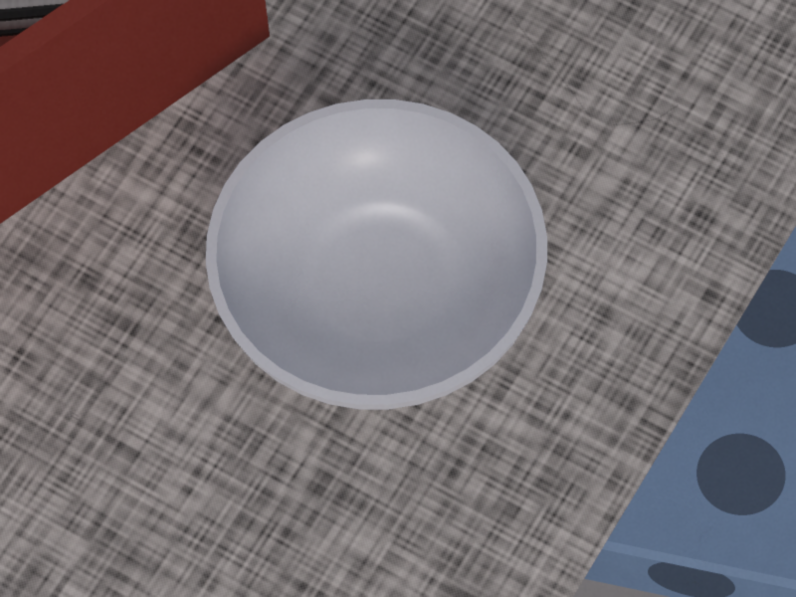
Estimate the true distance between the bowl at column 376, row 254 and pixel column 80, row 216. 8.9 cm
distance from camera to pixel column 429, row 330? 95.9 cm
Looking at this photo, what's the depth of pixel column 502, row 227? 96.3 cm
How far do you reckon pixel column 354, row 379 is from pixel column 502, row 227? 6.2 cm
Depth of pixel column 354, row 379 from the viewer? 95.0 cm
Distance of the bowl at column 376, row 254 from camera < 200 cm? yes
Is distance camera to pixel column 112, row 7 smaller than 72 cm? no
